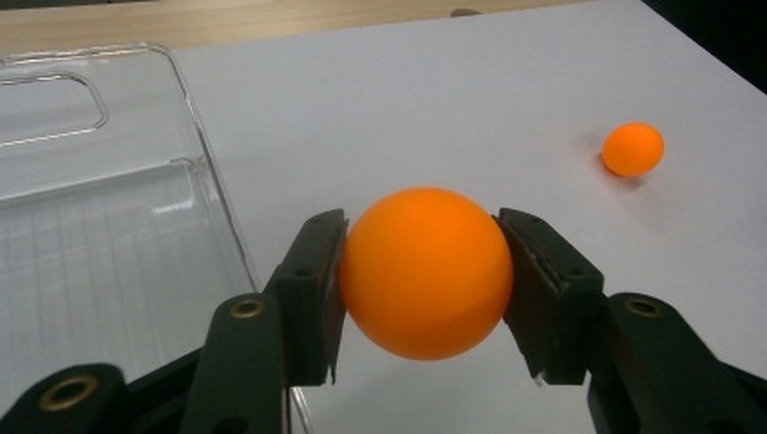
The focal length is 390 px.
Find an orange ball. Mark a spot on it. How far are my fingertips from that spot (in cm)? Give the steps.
Where the fingertips would meet: pixel (417, 243), depth ~ 11.4 cm
Orange ball: pixel (427, 272), depth ~ 7.1 cm
Ahead = object depth - fingertip depth = 7.1 - 11.4 = -4.3 cm
Right of the fingertips ~ -0.2 cm
Down from the fingertips ~ 0.2 cm
Straight-line distance = sqrt(ahead**2 + right**2 + down**2) = sqrt((-4.3)**2 + (-0.2)**2 + 0.2**2) = 4.3 cm
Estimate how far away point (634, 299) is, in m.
0.067
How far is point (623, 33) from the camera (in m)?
0.442
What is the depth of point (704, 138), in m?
0.359
